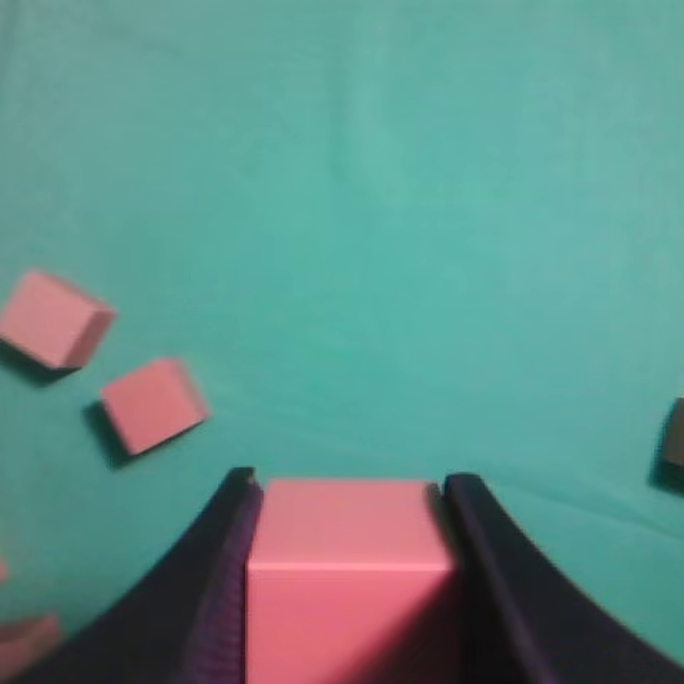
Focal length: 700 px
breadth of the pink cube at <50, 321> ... 4.0 cm
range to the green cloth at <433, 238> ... 32.4 cm
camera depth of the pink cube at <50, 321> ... 28.7 cm
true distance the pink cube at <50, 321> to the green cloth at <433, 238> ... 16.9 cm
